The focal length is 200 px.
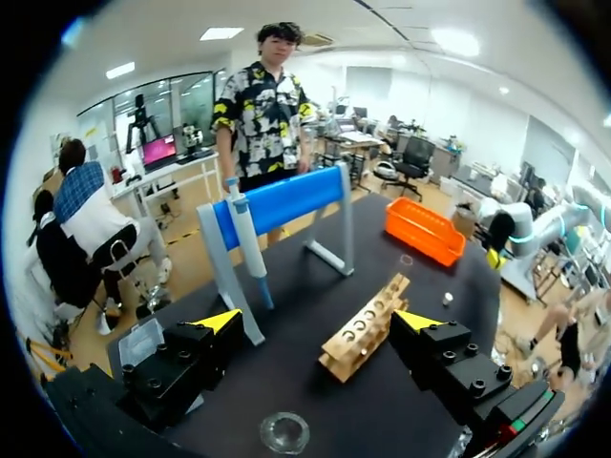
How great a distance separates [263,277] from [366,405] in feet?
0.99

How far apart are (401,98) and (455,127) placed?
1.64 meters

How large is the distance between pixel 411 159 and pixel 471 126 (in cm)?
267.1

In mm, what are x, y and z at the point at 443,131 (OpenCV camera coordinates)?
(3148, -2639, 3734)

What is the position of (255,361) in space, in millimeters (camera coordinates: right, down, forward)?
(-115, 237, 329)

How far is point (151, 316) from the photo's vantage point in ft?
1.15

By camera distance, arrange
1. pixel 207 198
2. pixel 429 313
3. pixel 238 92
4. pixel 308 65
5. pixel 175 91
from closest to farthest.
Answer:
pixel 429 313 → pixel 238 92 → pixel 207 198 → pixel 175 91 → pixel 308 65

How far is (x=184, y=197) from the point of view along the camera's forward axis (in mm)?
2381

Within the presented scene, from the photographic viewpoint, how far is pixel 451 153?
9.265ft

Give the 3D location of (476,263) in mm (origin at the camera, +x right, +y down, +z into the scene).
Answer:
(606, 95, 579)

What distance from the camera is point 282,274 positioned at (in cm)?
51.0

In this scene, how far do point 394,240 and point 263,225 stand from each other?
49.0 cm

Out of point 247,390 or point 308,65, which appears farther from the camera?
point 308,65

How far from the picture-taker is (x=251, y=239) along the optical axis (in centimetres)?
26.2

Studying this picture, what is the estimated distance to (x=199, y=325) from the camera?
0.239ft

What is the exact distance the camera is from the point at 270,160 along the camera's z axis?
2.687ft

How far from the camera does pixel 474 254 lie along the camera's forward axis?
0.62m

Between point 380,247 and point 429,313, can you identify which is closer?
point 429,313

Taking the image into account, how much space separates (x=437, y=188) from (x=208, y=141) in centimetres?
575.4

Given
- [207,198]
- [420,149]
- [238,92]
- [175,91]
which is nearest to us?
[238,92]

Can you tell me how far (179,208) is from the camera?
2.16m

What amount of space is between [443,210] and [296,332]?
115.06 inches
